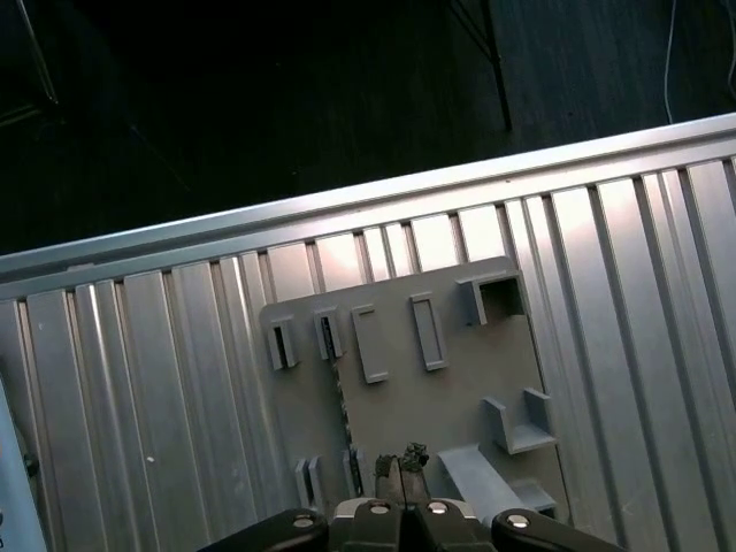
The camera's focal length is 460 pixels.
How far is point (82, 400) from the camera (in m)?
0.360
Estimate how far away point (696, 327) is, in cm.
37.4
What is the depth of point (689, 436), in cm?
36.9
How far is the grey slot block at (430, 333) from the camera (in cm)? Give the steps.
Physical size ≈ 5.9 cm
Edges: (421, 293), (438, 368)
Apparent size = √((438 - 421)² + (368 - 293)²) = 77 px
Distance = focal length · physical size / apparent size = 460 · 5.9 / 77 = 35.2 cm
